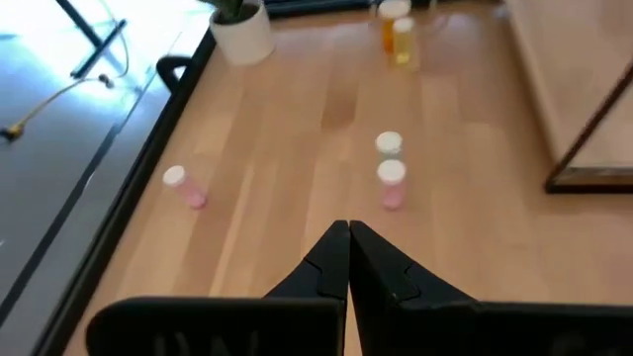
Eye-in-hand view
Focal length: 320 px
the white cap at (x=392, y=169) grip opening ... 1 in
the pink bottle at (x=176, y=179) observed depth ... 14 in
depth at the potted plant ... 21 in
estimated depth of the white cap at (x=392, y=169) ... 12 in
